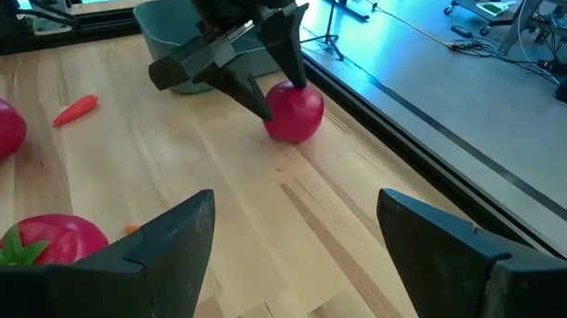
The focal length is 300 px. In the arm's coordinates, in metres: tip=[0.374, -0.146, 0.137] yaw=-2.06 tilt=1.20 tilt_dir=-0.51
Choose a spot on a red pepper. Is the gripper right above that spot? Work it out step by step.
Red pepper: pixel (85, 104)
Going straight down, the gripper lands: below the picture
Offset right in the picture ~ -0.226 m
Offset up in the picture ~ 0.233 m
Picture right, in the arm's axes = (cos(yaw), sin(yaw)) = (cos(-2.06), sin(-2.06)) = (-0.470, -0.883)
Picture up, in the arm's axes = (-sin(yaw), cos(yaw)) = (0.883, -0.470)
Move = offset right * picture right + offset up * picture up = -0.226 * (-0.470, -0.883) + 0.233 * (0.883, -0.470) = (0.312, 0.090) m
New position = tip + move = (0.374, -0.146) + (0.312, 0.090) = (0.686, -0.056) m
Length of the move = sqrt(0.312**2 + 0.090**2) = 0.325 m
Lined up (within 0.02 m)? 0.325 >= 0.02, so no
